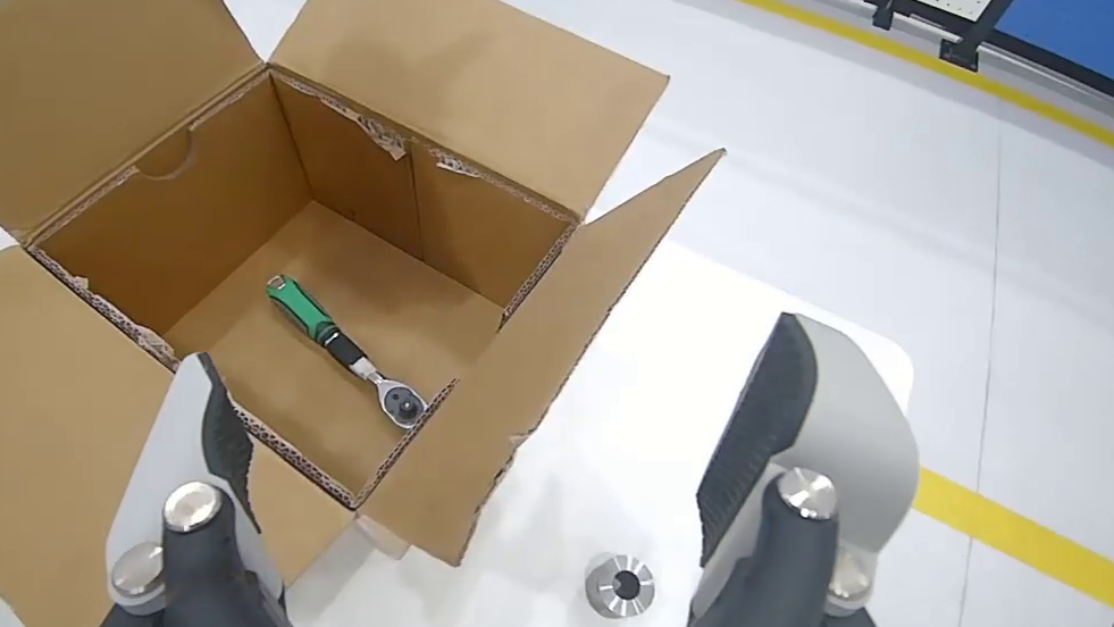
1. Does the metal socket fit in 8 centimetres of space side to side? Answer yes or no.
yes
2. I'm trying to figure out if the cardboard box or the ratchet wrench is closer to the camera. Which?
the cardboard box
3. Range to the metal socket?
40 centimetres
